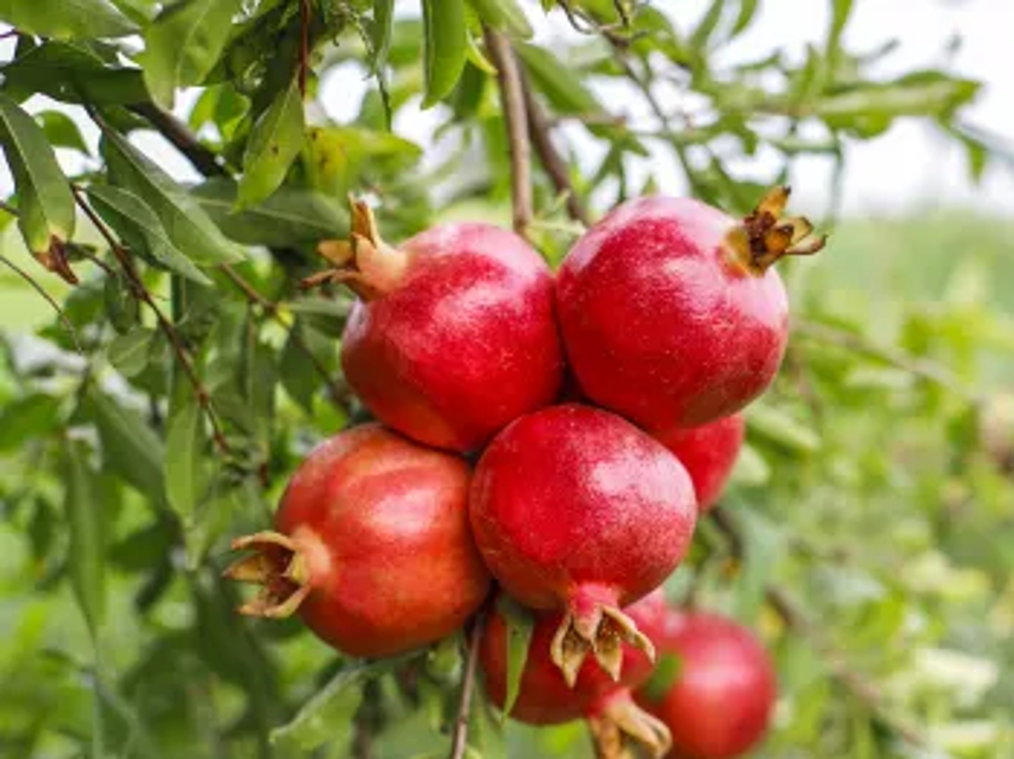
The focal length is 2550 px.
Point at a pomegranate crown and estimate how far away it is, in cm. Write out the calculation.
Position in the image: (772, 233)
Endpoints: (731, 250), (809, 221)
Size in the image = √((809 − 731)² + (250 − 221)²) = 83 px
Actual size ≈ 3.0 cm
Distance from the camera = focal length × actual size / size in the image = 2550 × 3.0 / 83 = 92.2 cm
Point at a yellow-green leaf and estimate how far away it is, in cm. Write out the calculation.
Position in the image: (273, 149)
Endpoints: (239, 210), (296, 91)
Size in the image = √((296 − 239)² + (210 − 91)²) = 132 px
Actual size ≈ 4.7 cm
Distance from the camera = focal length × actual size / size in the image = 2550 × 4.7 / 132 = 90.8 cm
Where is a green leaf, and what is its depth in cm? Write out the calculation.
Position in the image: (85, 534)
Endpoints: (73, 441), (94, 630)
Size in the image = √((94 − 73)² + (630 − 441)²) = 190 px
Actual size ≈ 8.2 cm
Distance from the camera = focal length × actual size / size in the image = 2550 × 8.2 / 190 = 110.1 cm
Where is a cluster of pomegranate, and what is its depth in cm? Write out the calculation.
Position in the image: (543, 462)
Endpoints: (491, 699), (612, 212)
Size in the image = √((612 − 491)² + (699 − 212)²) = 502 px
Actual size ≈ 18.2 cm
Distance from the camera = focal length × actual size / size in the image = 2550 × 18.2 / 502 = 92.5 cm
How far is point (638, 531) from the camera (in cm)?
89.6
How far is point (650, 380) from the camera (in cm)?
91.4
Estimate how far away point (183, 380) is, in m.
0.996
